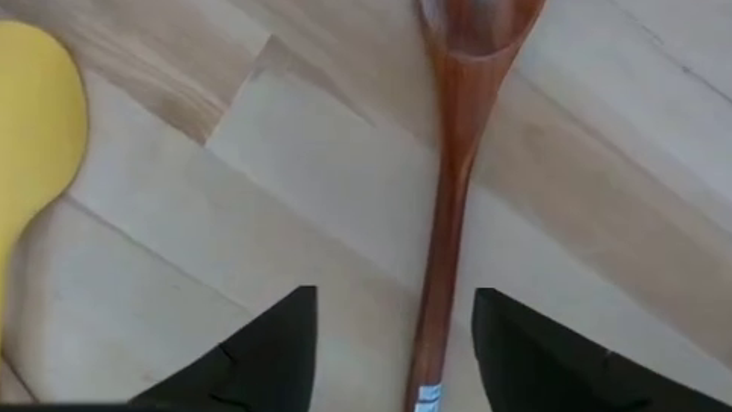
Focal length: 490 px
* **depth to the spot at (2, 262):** 16.7 cm
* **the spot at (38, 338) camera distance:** 18.8 cm
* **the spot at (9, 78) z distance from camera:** 14.9 cm
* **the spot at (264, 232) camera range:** 17.2 cm
